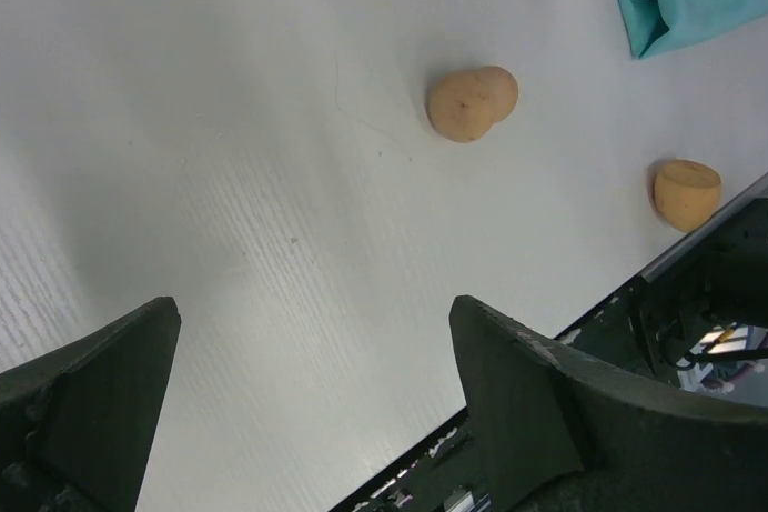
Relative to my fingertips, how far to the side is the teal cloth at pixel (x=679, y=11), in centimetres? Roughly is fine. Close to 25 centimetres to the right.
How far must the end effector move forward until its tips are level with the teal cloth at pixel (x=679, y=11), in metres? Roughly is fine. Still 0.24 metres.
